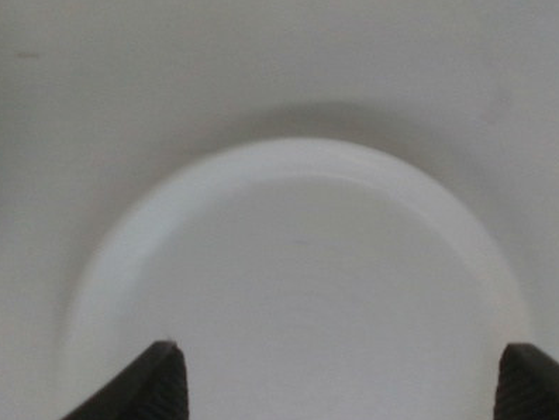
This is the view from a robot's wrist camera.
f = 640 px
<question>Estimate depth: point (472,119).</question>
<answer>10.4 in</answer>
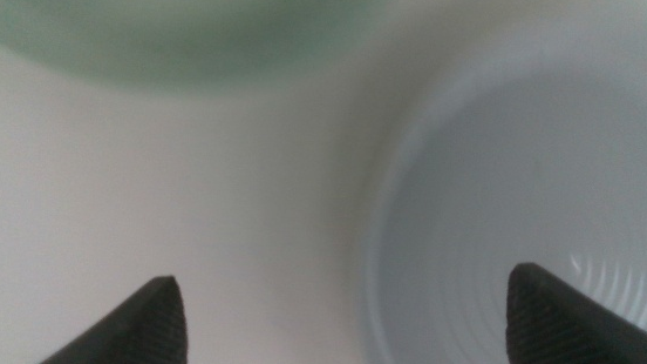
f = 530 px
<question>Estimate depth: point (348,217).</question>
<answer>7.6 in</answer>
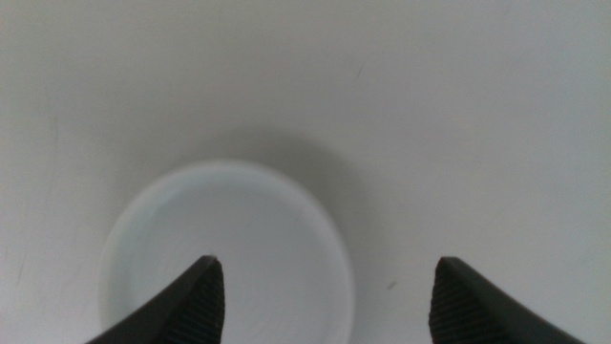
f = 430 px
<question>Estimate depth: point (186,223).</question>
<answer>13.1 in</answer>
